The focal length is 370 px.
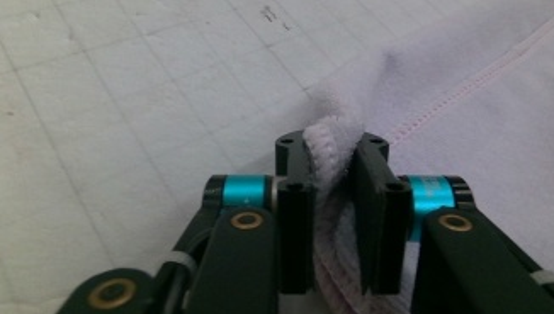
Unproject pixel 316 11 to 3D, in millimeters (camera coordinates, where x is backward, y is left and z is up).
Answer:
(-161, -18, 65)

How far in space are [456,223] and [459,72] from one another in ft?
0.383

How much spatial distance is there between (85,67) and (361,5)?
0.121 metres

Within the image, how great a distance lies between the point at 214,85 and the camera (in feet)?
0.418

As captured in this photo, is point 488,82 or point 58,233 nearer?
point 58,233

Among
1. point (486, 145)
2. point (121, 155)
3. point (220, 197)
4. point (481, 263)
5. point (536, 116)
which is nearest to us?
point (481, 263)

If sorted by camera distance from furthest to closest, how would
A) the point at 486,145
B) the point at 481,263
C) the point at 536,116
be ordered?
the point at 536,116, the point at 486,145, the point at 481,263

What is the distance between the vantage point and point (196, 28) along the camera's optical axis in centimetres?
14.0

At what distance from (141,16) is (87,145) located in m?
0.058

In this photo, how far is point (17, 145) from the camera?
10.2cm

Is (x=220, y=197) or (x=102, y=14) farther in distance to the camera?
(x=102, y=14)

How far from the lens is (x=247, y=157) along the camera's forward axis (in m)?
0.116

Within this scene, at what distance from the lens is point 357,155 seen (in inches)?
3.67

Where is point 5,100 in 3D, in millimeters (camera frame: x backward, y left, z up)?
(-108, 78, 16)

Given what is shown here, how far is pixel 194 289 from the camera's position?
0.176 feet

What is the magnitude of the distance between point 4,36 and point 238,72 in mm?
75

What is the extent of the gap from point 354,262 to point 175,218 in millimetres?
48

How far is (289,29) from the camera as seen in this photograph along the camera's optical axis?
0.151 m

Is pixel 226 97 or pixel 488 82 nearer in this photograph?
pixel 226 97

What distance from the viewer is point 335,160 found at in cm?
9.4

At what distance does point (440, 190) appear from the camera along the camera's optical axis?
78 mm

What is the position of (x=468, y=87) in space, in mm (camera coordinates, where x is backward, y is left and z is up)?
(-157, -84, 31)
